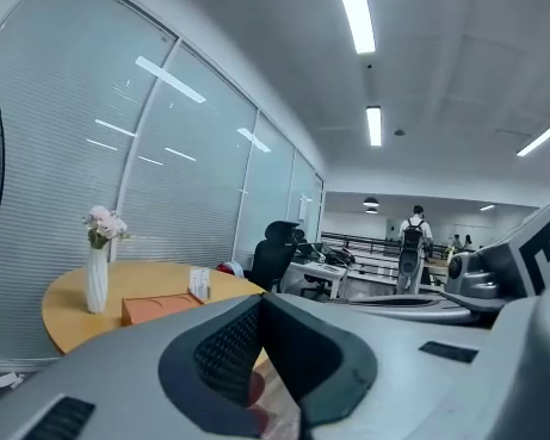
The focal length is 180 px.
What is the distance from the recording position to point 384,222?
4.874 meters

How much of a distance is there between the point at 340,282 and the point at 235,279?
41.74 inches

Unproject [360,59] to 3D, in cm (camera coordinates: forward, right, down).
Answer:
(195.6, 133.5, -237.4)

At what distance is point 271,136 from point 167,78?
1.438m

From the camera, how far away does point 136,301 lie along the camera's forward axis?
1.493 feet

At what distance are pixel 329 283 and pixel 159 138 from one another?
295.6 cm

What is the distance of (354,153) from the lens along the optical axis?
4.284m

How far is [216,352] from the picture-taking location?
2.59 inches

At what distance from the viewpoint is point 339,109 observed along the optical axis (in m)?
3.013

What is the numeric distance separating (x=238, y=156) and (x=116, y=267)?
4.540ft

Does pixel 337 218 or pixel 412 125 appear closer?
pixel 412 125

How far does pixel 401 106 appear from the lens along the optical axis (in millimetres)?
2677

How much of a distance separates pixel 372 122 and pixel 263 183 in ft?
6.725

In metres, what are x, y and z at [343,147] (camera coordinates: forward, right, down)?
(4.076, 1.693, -1.766)

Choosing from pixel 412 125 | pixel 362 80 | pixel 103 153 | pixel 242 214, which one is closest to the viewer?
pixel 103 153

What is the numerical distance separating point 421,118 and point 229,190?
4.046 meters

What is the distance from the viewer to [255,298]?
0.352 feet

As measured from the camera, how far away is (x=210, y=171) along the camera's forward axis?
1.431 m

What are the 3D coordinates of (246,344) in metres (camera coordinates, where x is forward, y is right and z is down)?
(0.088, -0.015, 0.068)

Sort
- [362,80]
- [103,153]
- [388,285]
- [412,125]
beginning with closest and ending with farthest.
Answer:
[103,153] < [362,80] < [412,125] < [388,285]

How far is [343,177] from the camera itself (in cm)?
444.7

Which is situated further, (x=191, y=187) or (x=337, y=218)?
(x=337, y=218)
